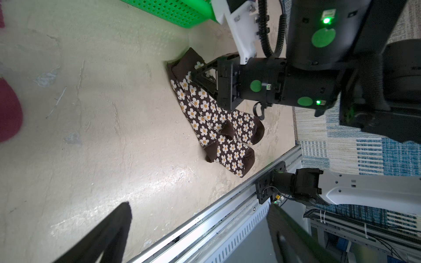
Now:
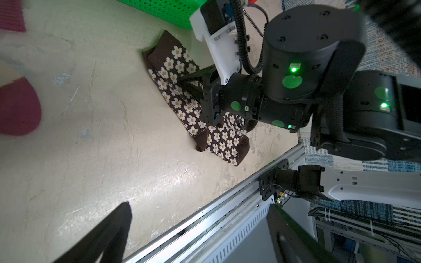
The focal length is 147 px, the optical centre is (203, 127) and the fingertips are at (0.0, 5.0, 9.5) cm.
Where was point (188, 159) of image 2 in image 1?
[184, 163]
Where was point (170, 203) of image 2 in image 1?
[165, 210]
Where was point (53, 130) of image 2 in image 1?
[36, 136]
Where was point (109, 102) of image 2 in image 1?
[100, 105]
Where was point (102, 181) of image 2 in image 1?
[91, 190]
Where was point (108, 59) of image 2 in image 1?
[99, 58]
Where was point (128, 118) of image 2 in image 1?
[121, 121]
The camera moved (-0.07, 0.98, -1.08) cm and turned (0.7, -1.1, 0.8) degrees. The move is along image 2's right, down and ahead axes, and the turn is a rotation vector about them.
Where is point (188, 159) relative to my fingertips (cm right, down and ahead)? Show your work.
Same point in image 1: (184, 163)
Lens distortion: small
Corrected for the turn = (184, 163) rotated by (-0.7, 1.1, -0.8) degrees = (187, 165)
Shift in y = 165 - 159 = 6 px, too small to triangulate
Depth by eye ≈ 28.4 cm
Right of the camera ≈ -2.9 cm
Down from the camera ≈ 5.6 cm
Offset = (right, down, depth) - fingertips = (-2.9, 5.6, 28.4) - (0.0, 5.0, 9.5) = (-2.9, 0.6, 18.9) cm
Between the fingers? no
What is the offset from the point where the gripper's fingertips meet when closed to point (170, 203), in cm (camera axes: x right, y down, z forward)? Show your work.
Same point in image 1: (165, 210)
Lens distortion: small
Corrected for the turn = (165, 210) rotated by (-0.7, 1.1, -0.8) degrees = (169, 212)
Shift in y = 212 - 203 = 9 px, too small to triangulate
Depth by eye ≈ 25.7 cm
Right of the camera ≈ -5.7 cm
Down from the camera ≈ 12.5 cm
Offset = (right, down, depth) - fingertips = (-5.7, 12.5, 25.7) - (0.0, 5.0, 9.5) = (-5.7, 7.5, 16.2) cm
Between the fingers? no
